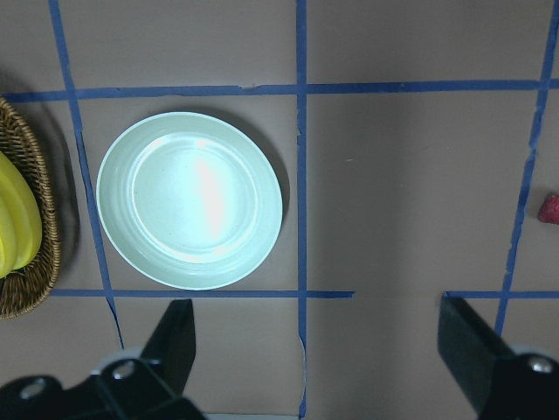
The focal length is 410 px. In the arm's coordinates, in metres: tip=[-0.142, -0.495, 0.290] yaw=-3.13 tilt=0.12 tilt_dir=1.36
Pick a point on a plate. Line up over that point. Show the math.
Plate: pixel (189, 196)
Spot straight below the gripper: (309, 159)
Error right in the image ≈ -0.131 m
Error up in the image ≈ -0.038 m
Image right, in the arm's axes = (cos(yaw), sin(yaw)) = (cos(-3.13), sin(-3.13)) = (-1.000, -0.012)
Image up, in the arm's axes = (-sin(yaw), cos(yaw)) = (0.012, -1.000)
Move = error right · image right + error up · image up = -0.131 · (-1.000, -0.012) + (-0.038) · (0.012, -1.000) = (0.131, 0.040) m
Goal = tip + move = (-0.142, -0.495) + (0.131, 0.040) = (-0.011, -0.455) m
Distance to move = √(0.131² + 0.040²) = 0.137 m
Lined up before the move (within 0.02 m)? 0.137 ≥ 0.02, so no
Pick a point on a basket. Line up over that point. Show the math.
Basket: pixel (28, 284)
Spot straight below the gripper: (309, 159)
Error right in the image ≈ -0.329 m
Error up in the image ≈ -0.142 m
Image right, in the arm's axes = (cos(yaw), sin(yaw)) = (cos(-3.13), sin(-3.13)) = (-1.000, -0.012)
Image up, in the arm's axes = (-sin(yaw), cos(yaw)) = (0.012, -1.000)
Move = error right · image right + error up · image up = -0.329 · (-1.000, -0.012) + (-0.142) · (0.012, -1.000) = (0.327, 0.146) m
Goal = tip + move = (-0.142, -0.495) + (0.327, 0.146) = (0.185, -0.349) m
Distance to move = √(0.327² + 0.146²) = 0.358 m
Lined up before the move (within 0.02 m)? 0.358 ≥ 0.02, so no
